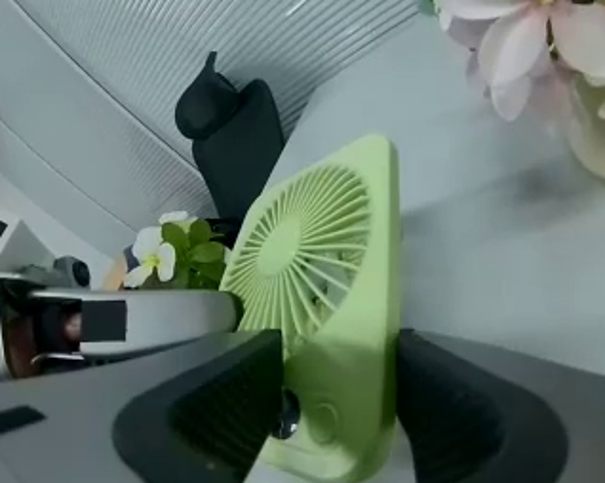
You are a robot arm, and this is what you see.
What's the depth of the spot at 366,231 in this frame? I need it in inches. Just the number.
4.8
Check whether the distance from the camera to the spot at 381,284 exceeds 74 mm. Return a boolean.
True
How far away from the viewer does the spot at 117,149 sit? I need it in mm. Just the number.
1269
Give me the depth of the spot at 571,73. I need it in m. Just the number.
0.071
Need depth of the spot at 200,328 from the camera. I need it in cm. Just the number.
13.5
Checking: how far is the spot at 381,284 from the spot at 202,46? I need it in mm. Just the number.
920
